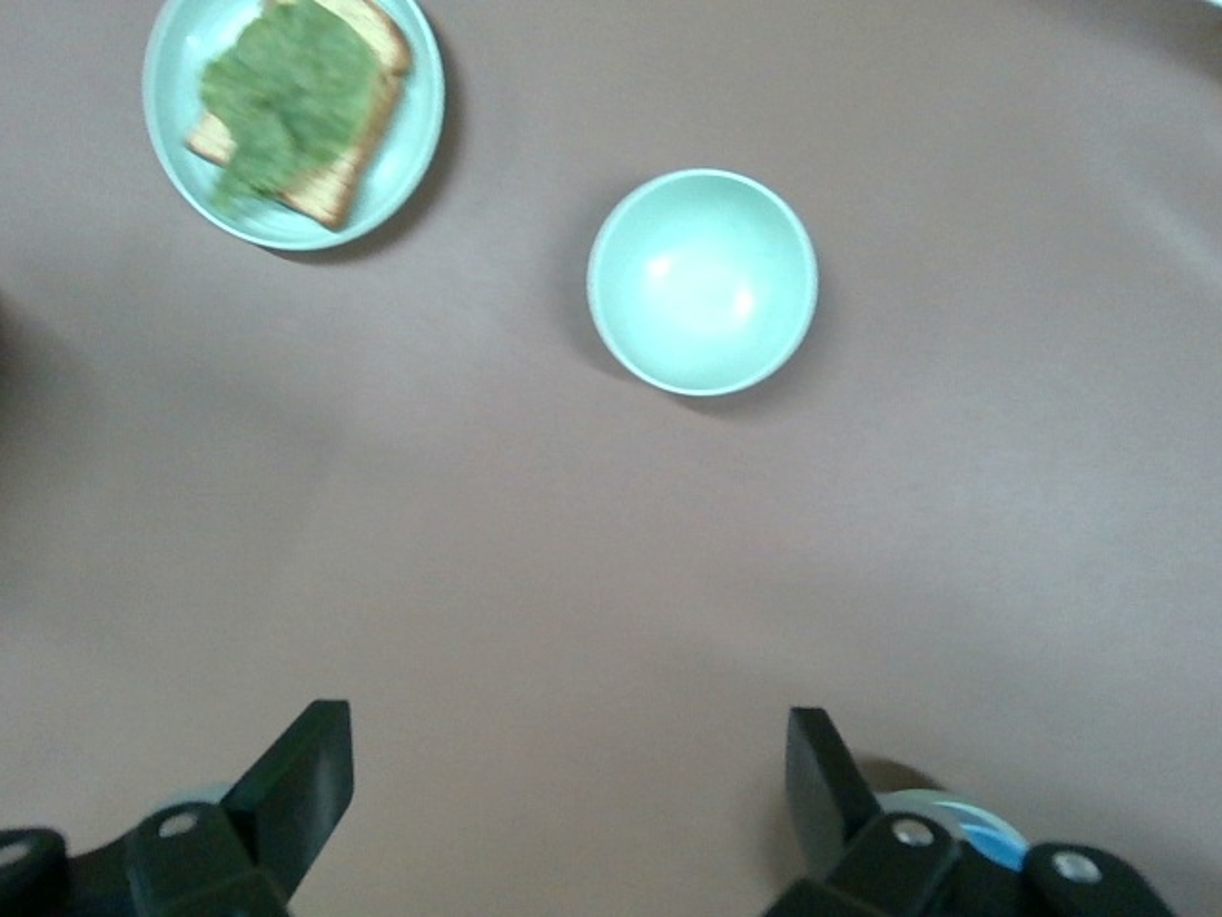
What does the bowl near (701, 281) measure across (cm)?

13.6 cm

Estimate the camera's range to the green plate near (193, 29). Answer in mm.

492 mm

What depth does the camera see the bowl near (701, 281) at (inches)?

19.2 in

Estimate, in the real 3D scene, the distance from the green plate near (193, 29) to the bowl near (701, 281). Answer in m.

0.380 m

